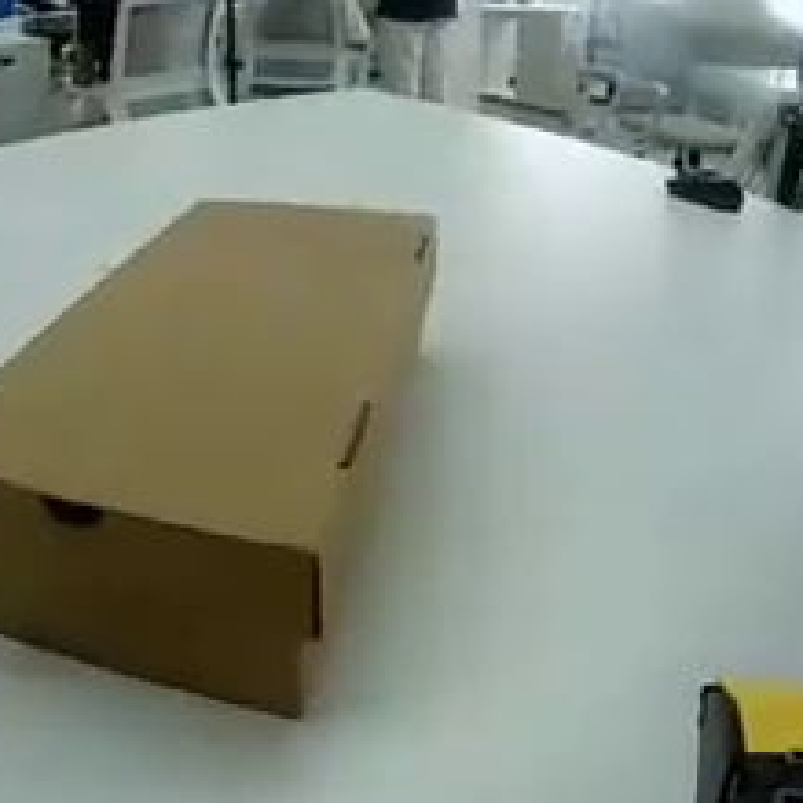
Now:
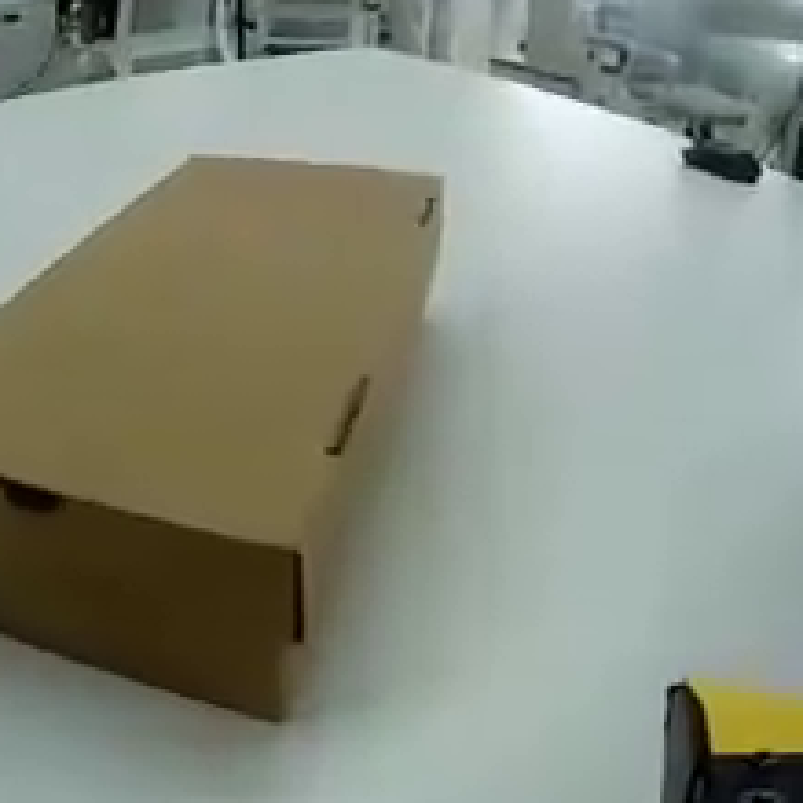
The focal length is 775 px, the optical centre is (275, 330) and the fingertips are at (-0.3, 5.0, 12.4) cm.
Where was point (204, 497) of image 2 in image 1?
[228, 508]
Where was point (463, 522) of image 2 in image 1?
[463, 538]
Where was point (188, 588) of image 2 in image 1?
[216, 592]
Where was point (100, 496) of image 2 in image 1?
[135, 509]
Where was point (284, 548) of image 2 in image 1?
[303, 549]
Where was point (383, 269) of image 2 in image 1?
[382, 304]
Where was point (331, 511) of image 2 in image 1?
[342, 524]
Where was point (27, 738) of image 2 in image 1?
[60, 743]
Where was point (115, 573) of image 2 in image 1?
[148, 582]
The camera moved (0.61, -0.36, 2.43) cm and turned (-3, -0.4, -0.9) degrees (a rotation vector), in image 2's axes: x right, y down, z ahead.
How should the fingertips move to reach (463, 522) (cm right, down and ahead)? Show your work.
Match in image 1: (463, 538)
Lens distortion: too large to triangulate
Depth ≈ 32.1 cm
Right of the camera ≈ 8.1 cm
Down from the camera ≈ 8.3 cm
From the fingertips = (right, down, depth) − fingertips = (8.1, 8.3, 32.1) − (-0.3, 5.0, 12.4) = (8.4, 3.3, 19.7) cm
Between the fingers? no
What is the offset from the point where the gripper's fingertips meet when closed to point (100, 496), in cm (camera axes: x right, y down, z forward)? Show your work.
Match in image 1: (135, 509)
Lens distortion: small
With the camera's turn undone = (135, 509) rotated by (3, 0.4, 0.9) degrees = (140, 464)
Parallax in x = 140 − 100 = 40 px
Pixels from centre = 140 − 275 = -135 px
Depth = (focal length × move right − pixels from centre × move ahead) / parallax = (775 × 0.61 − (-135) × 2.43) / 40 = (472.75 − (-328.05)) / 40 = 800.8 / 40 = 20.0 cm
Right of the camera ≈ -4.7 cm
Down from the camera ≈ 4.4 cm
From the fingertips = (right, down, depth) − fingertips = (-4.7, 4.4, 20.0) − (-0.3, 5.0, 12.4) = (-4.4, -0.6, 7.6) cm
Between the fingers? no
